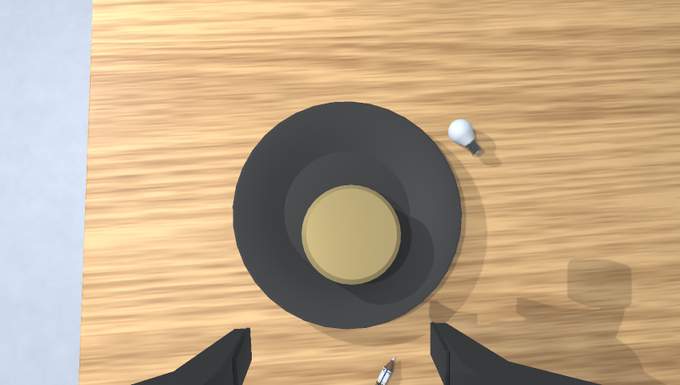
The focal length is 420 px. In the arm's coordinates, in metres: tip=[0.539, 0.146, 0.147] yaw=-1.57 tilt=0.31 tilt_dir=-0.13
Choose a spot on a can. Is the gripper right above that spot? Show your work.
Can: at (351, 234)
Where the gripper would land: (329, 298)
Offset right in the picture ≈ 0.020 m
Offset up in the picture ≈ 0.053 m
Picture right, in the arm's axes = (cos(yaw), sin(yaw)) = (cos(-1.57), sin(-1.57)) = (0.001, -1.000)
Picture up, in the arm's axes = (-sin(yaw), cos(yaw)) = (1.000, 0.001)
Move = offset right × picture right + offset up × picture up = 0.020 × (0.001, -1.000) + 0.053 × (1.000, 0.001) = (0.053, -0.020) m
New position = tip + move = (0.539, 0.146) + (0.053, -0.020) = (0.592, 0.126) m
Length of the move = √(0.053² + (-0.020)²) = 0.057 m
Lined up (within 0.02 m)? 0.057 ≥ 0.02, so no
